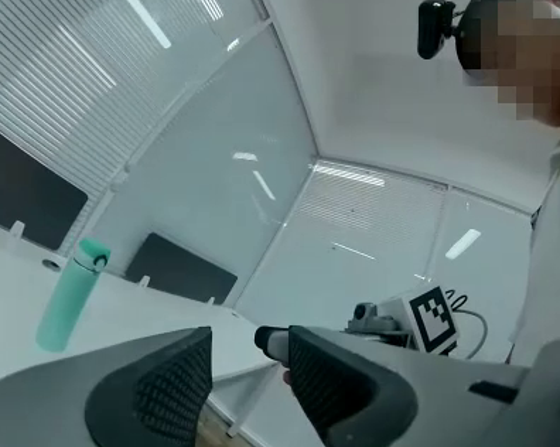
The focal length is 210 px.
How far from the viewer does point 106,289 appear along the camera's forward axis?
596 mm

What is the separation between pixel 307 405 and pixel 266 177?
1.445 m

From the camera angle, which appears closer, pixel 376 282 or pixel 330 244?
pixel 376 282

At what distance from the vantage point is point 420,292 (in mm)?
189

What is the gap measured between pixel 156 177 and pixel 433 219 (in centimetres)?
178.6

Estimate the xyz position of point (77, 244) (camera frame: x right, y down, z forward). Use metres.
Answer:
(-0.731, 0.074, 0.577)

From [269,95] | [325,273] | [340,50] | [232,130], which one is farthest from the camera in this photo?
[340,50]

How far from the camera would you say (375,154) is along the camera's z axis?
1805 millimetres

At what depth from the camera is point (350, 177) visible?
1815 millimetres

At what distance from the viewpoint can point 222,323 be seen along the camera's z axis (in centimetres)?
109.6

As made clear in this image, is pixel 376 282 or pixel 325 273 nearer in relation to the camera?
pixel 376 282

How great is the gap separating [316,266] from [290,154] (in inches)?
34.50

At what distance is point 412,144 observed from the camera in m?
1.730

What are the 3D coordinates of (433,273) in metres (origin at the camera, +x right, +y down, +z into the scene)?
(1.044, 0.333, 1.294)

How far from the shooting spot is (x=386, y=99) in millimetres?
2032

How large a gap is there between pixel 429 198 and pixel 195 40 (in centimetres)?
181.6

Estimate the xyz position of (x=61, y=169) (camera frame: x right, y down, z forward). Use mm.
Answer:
(-712, -186, 485)

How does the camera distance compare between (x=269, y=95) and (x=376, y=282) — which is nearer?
(x=269, y=95)

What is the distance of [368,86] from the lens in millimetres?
2187

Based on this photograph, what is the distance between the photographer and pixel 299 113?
157.0 centimetres

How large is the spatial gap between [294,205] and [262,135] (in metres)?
0.739

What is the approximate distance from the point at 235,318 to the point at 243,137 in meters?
1.158

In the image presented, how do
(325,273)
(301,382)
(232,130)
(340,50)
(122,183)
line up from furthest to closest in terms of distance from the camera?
(340,50), (325,273), (232,130), (122,183), (301,382)
